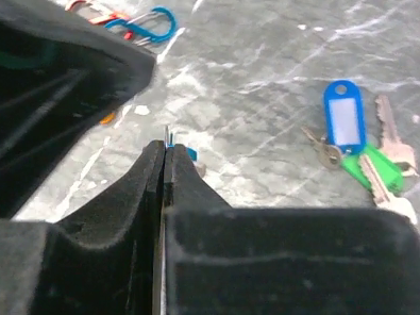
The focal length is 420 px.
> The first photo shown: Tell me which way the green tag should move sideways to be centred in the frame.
left
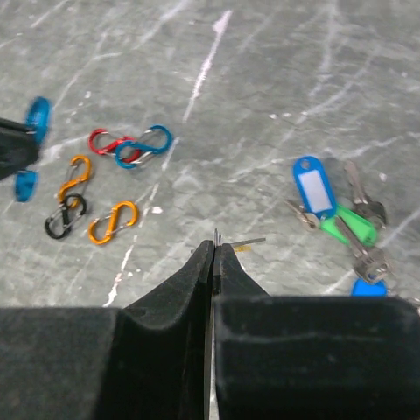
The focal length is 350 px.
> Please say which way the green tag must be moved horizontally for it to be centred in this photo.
left
